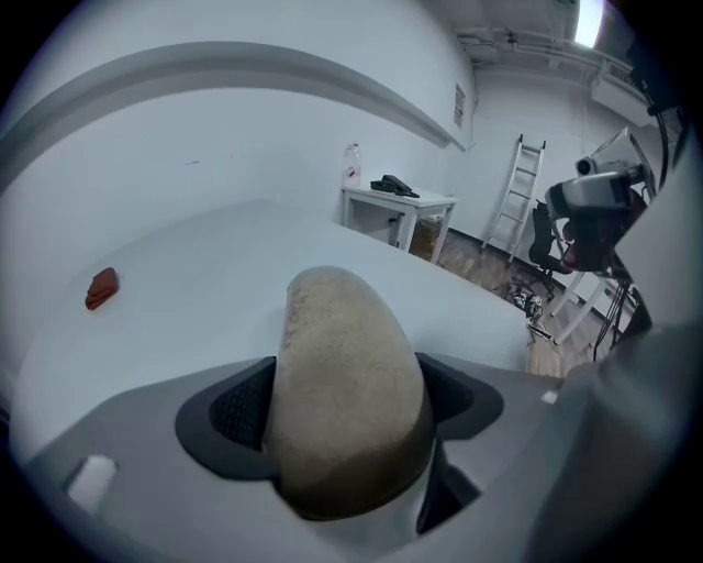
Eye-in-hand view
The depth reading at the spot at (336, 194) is 98.3 cm.
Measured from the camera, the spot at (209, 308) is 17.8 cm away.
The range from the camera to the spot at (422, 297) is 21.2 cm.
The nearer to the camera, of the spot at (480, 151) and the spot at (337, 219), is the spot at (337, 219).
